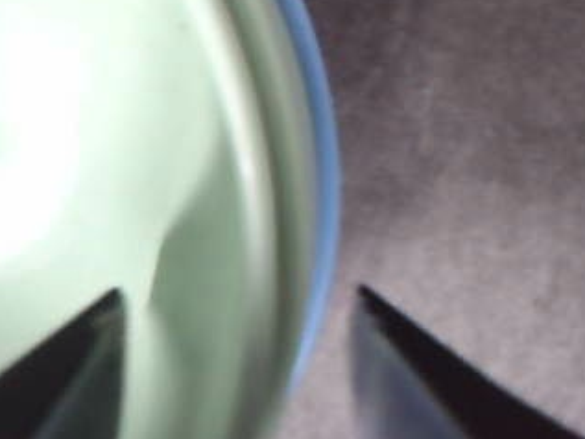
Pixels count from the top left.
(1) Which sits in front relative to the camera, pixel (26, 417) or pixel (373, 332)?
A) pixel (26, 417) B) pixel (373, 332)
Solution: A
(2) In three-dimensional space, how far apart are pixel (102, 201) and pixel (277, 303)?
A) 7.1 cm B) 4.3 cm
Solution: A
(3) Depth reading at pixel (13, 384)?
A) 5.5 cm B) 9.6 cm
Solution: B
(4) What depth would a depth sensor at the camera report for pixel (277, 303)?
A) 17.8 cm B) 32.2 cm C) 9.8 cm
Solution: C
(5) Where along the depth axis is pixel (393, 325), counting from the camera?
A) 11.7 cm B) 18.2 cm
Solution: A
